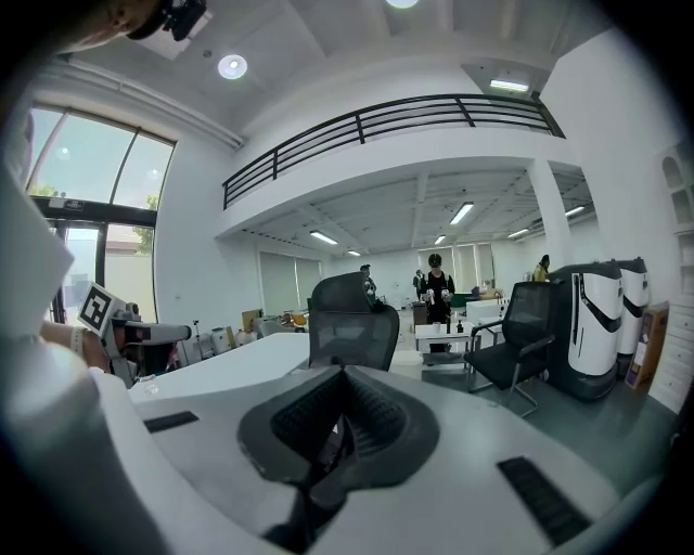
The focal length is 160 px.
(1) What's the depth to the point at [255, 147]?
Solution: 8.3 ft
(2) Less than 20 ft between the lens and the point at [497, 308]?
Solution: yes
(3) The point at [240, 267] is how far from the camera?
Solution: 10.6 ft
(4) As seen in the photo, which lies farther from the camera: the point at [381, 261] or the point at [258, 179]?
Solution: the point at [381, 261]
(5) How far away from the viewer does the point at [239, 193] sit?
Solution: 8.4 ft
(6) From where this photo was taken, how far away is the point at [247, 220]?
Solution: 7.7 ft
